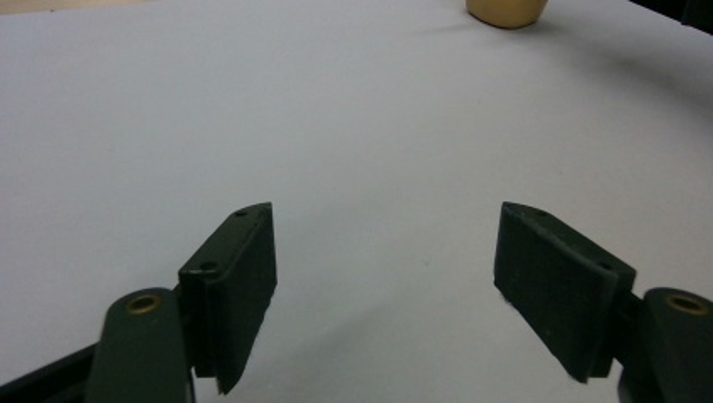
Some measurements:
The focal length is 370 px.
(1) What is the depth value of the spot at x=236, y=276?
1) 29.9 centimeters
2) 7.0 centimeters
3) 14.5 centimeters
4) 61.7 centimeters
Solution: 2)
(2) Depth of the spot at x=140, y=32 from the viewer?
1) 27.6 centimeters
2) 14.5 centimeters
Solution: 1)
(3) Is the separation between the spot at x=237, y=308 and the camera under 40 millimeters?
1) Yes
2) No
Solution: 2)
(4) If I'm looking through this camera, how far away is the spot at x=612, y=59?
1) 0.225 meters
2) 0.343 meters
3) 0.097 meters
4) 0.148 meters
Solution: 2)
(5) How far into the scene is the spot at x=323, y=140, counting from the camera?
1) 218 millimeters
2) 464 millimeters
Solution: 1)
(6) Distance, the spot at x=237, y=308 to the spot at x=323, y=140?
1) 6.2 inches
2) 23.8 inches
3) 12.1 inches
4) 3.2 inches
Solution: 1)
